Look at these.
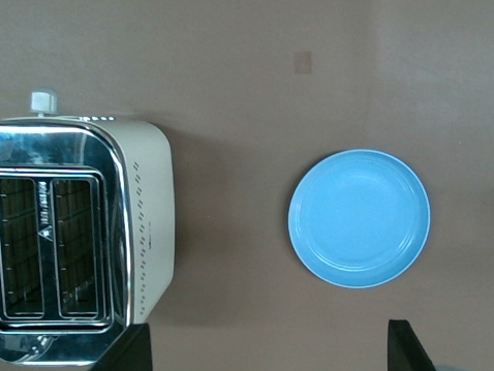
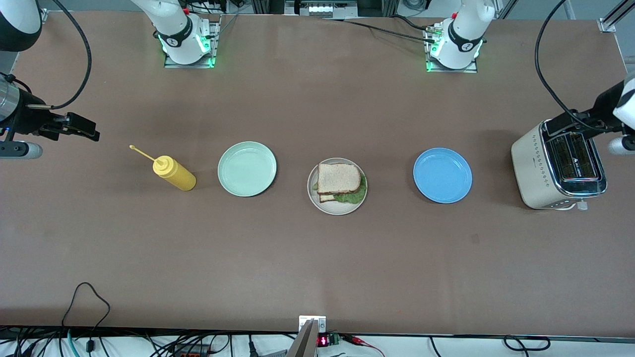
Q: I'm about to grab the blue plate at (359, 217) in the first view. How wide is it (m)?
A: 0.198 metres.
